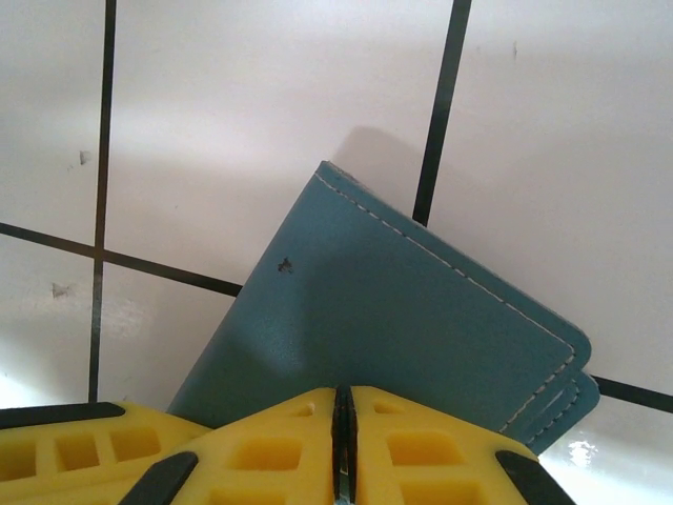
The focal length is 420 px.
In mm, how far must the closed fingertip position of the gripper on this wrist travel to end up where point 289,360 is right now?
17

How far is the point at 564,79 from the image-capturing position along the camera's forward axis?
0.291 feet

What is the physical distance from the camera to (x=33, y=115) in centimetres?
13.6

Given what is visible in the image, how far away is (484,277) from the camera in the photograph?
0.271ft

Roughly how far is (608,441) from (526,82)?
85 mm

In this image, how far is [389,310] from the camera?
0.290ft

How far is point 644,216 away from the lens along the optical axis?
0.288 ft

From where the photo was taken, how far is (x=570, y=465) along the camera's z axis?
9.9 cm

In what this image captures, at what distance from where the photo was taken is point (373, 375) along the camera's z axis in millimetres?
92

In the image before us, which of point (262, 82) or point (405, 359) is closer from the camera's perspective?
point (405, 359)

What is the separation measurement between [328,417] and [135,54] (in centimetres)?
11.5

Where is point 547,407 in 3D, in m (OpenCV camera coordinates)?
(0.043, 0.031, 0.083)

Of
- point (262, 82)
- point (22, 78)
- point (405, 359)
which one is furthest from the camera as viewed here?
point (22, 78)

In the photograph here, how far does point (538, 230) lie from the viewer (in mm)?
94

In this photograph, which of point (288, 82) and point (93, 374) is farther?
point (93, 374)

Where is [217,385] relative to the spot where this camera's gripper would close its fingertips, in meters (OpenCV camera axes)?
(-0.033, -0.001, 0.015)

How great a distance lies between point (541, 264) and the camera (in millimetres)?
95

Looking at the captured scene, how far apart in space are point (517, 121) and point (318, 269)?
0.056 metres

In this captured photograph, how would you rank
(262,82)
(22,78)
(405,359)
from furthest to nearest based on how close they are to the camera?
(22,78) > (262,82) > (405,359)

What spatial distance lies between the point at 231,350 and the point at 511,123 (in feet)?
0.280

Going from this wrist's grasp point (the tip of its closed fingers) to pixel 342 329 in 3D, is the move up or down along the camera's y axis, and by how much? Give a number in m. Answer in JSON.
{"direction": "up", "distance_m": 0.018}

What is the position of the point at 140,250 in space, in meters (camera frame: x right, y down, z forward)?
(-0.062, -0.002, 0.130)

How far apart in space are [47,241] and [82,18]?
0.239 ft

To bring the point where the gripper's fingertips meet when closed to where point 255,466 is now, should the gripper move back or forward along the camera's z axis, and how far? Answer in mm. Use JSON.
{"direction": "back", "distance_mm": 21}

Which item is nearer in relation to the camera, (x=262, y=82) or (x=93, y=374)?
(x=262, y=82)

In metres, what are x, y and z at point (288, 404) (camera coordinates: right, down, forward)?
(-0.009, 0.029, 0.081)

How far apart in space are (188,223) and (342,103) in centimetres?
5.7
